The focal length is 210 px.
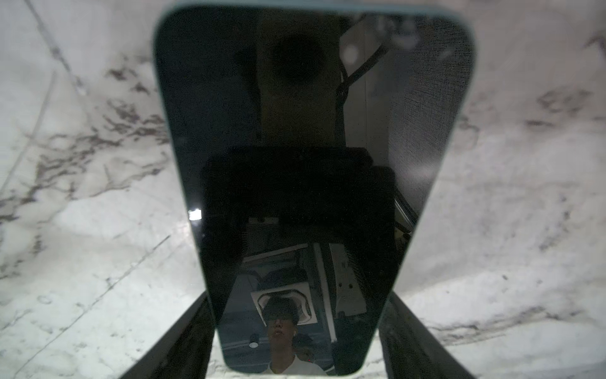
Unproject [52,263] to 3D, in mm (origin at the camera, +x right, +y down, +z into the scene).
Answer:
(-99, 31, 86)

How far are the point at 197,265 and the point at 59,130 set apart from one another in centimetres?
6.0

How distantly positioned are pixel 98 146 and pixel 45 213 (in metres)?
0.037

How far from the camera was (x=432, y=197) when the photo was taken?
73 millimetres

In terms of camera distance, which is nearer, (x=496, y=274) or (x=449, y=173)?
(x=449, y=173)

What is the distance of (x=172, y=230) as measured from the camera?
0.258 ft

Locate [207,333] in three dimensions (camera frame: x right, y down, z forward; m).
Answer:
(-0.035, 0.058, 0.086)

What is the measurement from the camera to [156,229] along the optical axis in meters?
0.078

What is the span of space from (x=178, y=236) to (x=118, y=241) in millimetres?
24

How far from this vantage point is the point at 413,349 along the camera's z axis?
6.6cm

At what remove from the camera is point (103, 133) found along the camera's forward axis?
0.063 metres

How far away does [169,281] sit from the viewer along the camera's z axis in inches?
3.57

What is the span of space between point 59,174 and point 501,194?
0.147m

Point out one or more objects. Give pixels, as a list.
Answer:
- dark phone (311, 147)

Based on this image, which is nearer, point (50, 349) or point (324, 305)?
point (324, 305)

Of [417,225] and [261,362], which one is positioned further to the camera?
[261,362]

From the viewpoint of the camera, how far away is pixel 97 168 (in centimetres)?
6.8

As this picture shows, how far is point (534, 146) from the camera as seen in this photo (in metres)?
0.065
